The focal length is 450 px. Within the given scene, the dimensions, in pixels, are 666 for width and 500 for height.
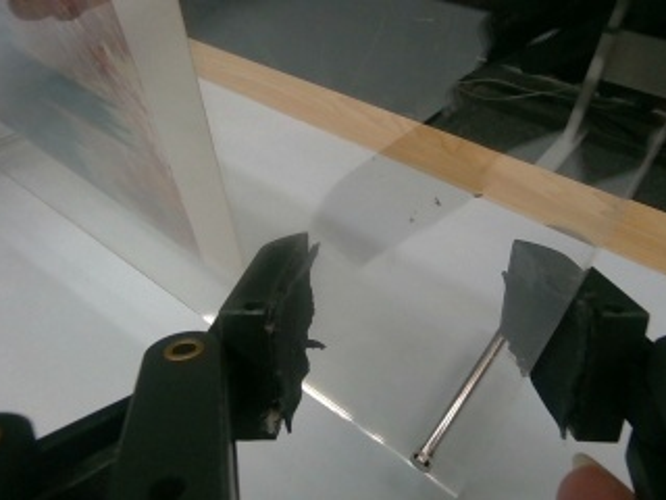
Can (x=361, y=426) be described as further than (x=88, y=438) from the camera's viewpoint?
Yes

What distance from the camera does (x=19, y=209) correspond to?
0.271 m

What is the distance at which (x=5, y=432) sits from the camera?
6.0 cm

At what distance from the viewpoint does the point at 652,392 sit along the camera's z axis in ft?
0.215

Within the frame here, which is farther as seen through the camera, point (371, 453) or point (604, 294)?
point (371, 453)

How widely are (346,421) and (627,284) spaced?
16.6 centimetres

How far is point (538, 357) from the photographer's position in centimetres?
8.8

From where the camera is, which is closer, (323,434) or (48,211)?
(323,434)

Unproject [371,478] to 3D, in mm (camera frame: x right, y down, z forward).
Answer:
(14, 82, 161)

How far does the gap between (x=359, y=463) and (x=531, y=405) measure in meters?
0.075

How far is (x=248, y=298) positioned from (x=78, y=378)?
0.494 ft

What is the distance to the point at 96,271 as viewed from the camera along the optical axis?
0.235 meters

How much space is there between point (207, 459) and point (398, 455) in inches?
5.21

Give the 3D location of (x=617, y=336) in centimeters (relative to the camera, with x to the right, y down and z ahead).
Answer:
(4.7, 1.4, 7.1)

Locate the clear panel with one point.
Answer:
(425, 209)

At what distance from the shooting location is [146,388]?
0.064 meters

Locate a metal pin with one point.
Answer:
[460, 401]

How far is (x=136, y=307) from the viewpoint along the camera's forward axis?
0.718 ft

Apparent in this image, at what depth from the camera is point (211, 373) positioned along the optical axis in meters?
0.067
